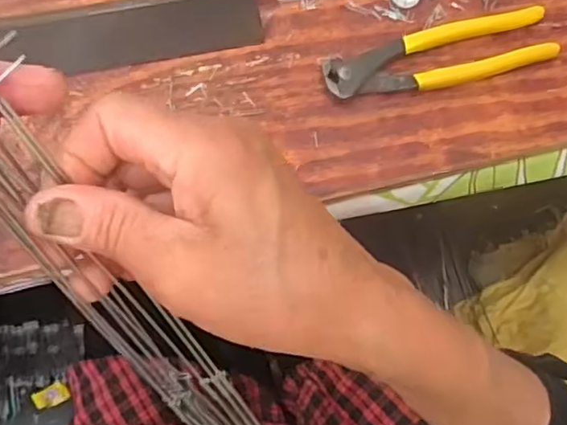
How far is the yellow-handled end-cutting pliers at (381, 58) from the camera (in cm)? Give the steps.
Opposite edges: (328, 90), (544, 17)
True size across the view ≈ 15.9 cm
Size in pixels = √((544 − 328)² + (90 − 17)²) = 228 px
Focal length ≈ 620 px
Depth = focal length × true size ÷ size in pixels = 620 × 15.9 ÷ 228 = 43.2 cm
